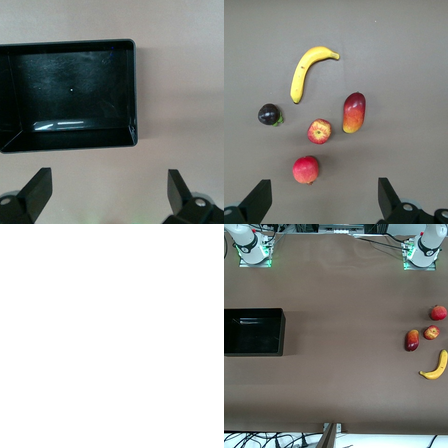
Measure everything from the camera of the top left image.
Operator: How far are the fingers' ends from the black box at pixel [62, 96]?
(A) 13.0 centimetres
(B) 40.6 centimetres
(C) 23.0 centimetres
(D) 7.3 centimetres
Robot: (B)
